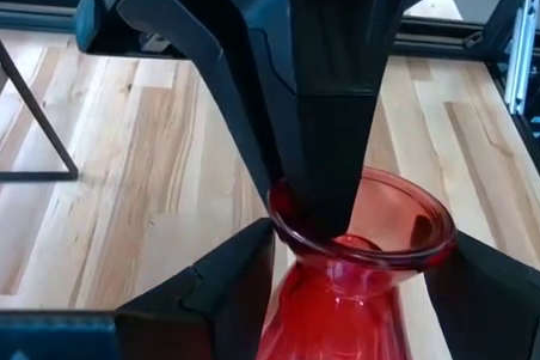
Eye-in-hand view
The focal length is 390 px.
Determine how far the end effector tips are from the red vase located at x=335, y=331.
3.0 cm
